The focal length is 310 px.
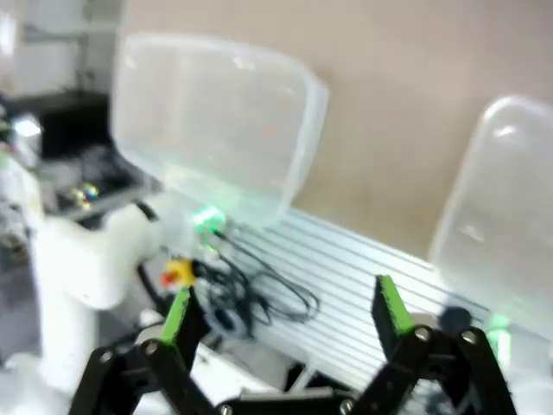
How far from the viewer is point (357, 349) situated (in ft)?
2.19

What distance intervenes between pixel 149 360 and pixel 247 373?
734mm

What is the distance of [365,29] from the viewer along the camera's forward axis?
0.34 meters

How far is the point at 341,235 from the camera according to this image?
23.04 inches

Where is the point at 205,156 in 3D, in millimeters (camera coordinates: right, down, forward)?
(-134, -99, 539)

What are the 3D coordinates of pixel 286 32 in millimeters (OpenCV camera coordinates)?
(8, -257, 396)

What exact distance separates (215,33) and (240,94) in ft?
0.40

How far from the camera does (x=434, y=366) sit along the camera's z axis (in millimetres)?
89

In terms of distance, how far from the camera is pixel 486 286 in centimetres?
35.7

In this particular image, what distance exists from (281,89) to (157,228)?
1.116ft

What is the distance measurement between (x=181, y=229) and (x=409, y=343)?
583 mm

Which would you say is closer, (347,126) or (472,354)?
(472,354)

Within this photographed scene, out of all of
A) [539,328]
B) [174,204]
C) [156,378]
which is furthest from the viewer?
[174,204]

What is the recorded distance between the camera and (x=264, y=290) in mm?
733

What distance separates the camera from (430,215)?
373mm

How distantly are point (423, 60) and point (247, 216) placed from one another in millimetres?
290

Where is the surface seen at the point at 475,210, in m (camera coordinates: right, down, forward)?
(0.244, -0.003, 0.341)

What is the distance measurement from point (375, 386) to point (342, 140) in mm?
366

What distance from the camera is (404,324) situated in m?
0.10

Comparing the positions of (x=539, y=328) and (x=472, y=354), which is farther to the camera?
(x=539, y=328)

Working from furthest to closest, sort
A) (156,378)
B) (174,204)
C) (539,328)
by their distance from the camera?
(174,204) → (539,328) → (156,378)

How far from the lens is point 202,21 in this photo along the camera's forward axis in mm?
460
